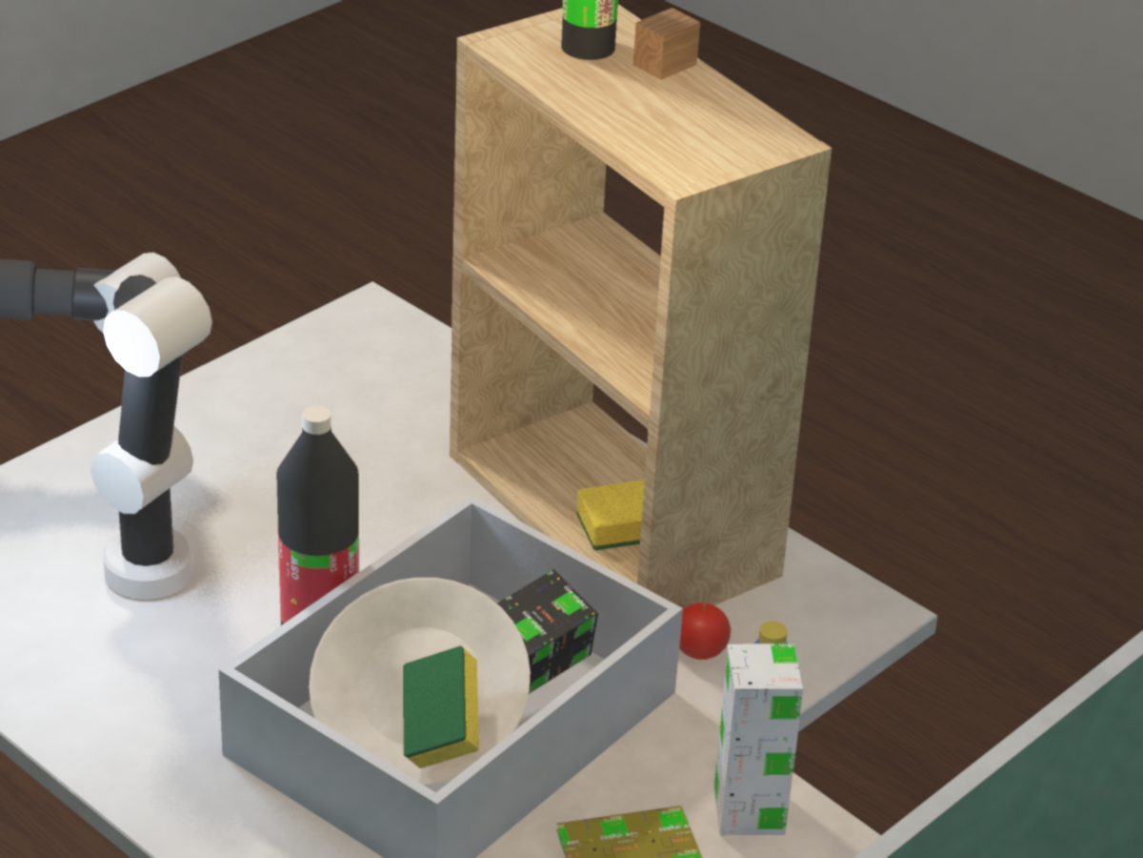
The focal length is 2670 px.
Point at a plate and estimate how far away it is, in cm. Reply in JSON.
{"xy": [405, 635], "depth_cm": 281.2}
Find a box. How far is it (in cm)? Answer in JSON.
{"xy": [757, 739], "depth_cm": 268.5}
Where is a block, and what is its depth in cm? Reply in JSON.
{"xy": [666, 43], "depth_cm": 286.2}
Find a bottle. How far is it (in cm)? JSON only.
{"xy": [315, 516], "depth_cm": 282.9}
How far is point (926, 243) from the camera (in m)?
5.079
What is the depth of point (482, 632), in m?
2.801
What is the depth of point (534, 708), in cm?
290.4
